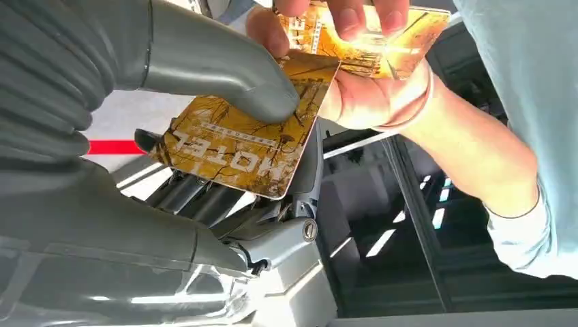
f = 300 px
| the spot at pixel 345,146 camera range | 38.4 in. |
